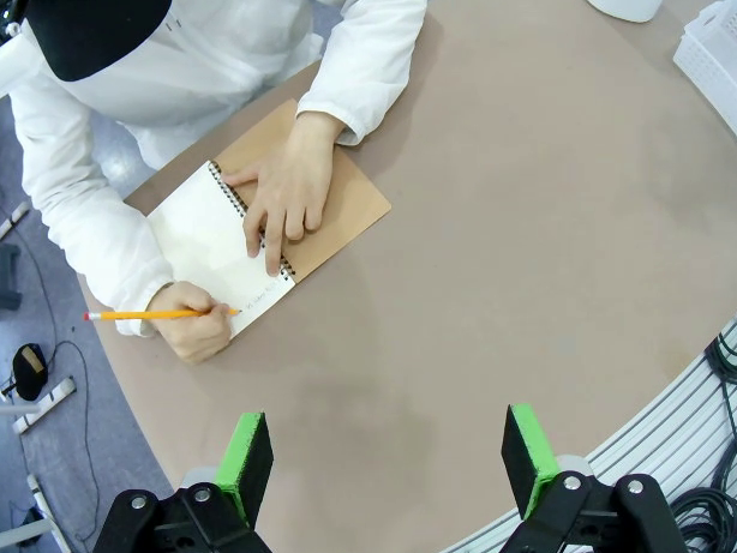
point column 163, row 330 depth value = 0.45 meters
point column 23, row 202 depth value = 1.63 meters
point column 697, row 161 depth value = 0.45 meters
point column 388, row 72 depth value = 0.46 meters
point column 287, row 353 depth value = 0.48 meters
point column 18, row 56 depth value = 0.34 meters
